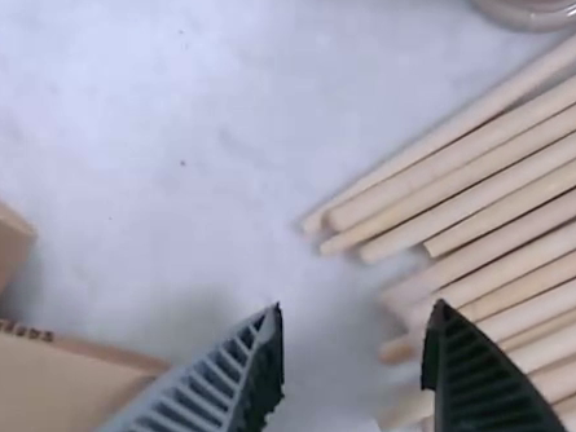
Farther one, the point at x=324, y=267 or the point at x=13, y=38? The point at x=13, y=38 sits farther back.
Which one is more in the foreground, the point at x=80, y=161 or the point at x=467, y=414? Going with the point at x=467, y=414.
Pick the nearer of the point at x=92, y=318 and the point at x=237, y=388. The point at x=237, y=388, by the look of it.
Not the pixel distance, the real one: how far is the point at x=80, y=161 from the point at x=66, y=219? Roughly 2.0 cm in a straight line.
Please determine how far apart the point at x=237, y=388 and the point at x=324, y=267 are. They're about 7.6 cm apart.
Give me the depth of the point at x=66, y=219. The camera is 19.4 cm from the point at x=66, y=219.
